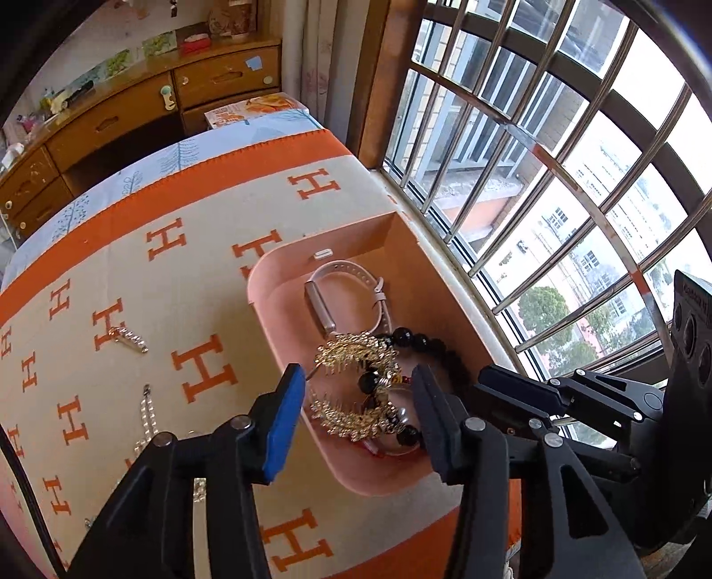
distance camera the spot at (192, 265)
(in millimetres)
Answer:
approx. 222 mm
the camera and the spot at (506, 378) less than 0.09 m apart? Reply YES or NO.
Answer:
NO
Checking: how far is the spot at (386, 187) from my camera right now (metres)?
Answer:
approx. 0.824 m
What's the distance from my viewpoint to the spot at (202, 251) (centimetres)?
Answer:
approx. 22.9 cm
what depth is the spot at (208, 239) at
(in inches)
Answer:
approx. 9.3 in
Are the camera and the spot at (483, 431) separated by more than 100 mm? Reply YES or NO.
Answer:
NO
